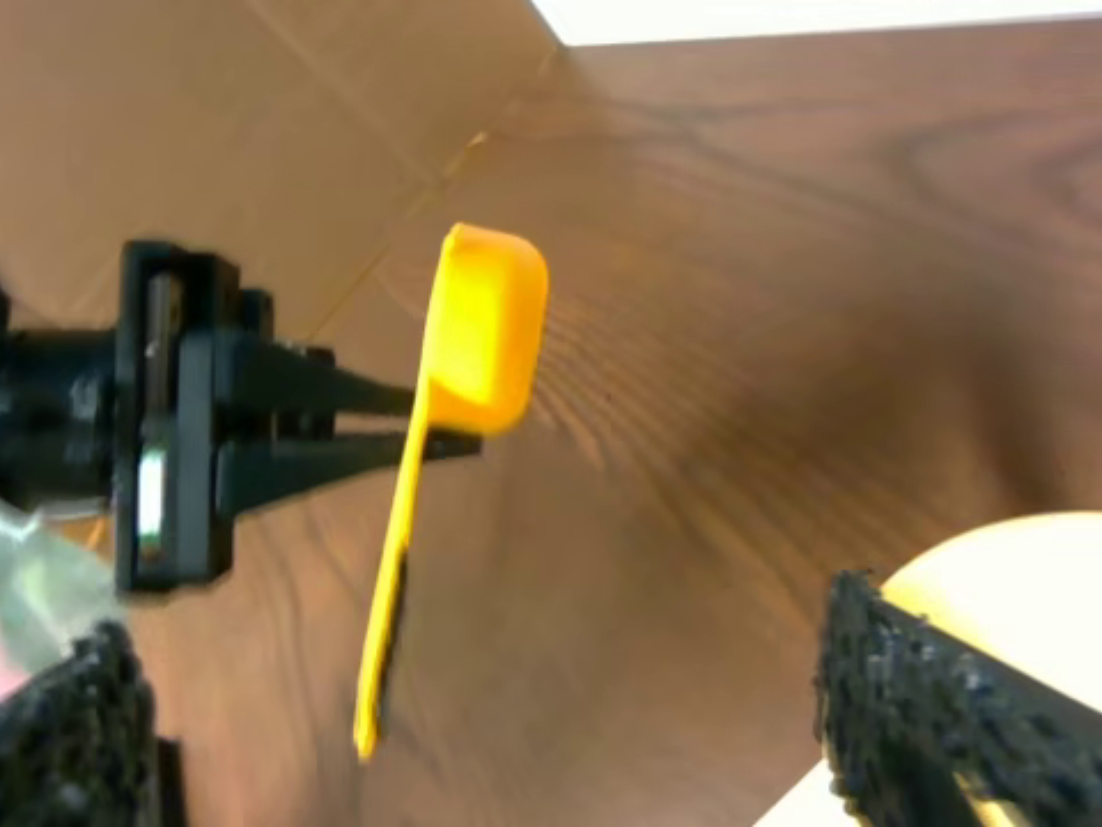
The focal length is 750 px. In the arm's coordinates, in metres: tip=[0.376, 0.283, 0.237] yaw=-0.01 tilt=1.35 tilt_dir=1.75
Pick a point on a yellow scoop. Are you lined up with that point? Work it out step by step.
Yellow scoop: at (492, 283)
Going straight down, the gripper lands: below the image
Offset right in the image ~ -0.004 m
Offset up in the image ~ 0.125 m
Image right, in the arm's axes = (cos(yaw), sin(yaw)) = (cos(-0.01), sin(-0.01)) = (1.000, -0.010)
Image up, in the arm's axes = (-sin(yaw), cos(yaw)) = (0.010, 1.000)
Move = offset right * image right + offset up * image up = -0.004 * (1.000, -0.010) + 0.125 * (0.010, 1.000) = (-0.003, 0.125) m
Goal = tip + move = (0.376, 0.283) + (-0.003, 0.125) = (0.373, 0.408) m
Length of the move = sqrt((-0.003)**2 + 0.125**2) = 0.125 m
Lined up (within 0.02 m)? 0.125 >= 0.02, so no
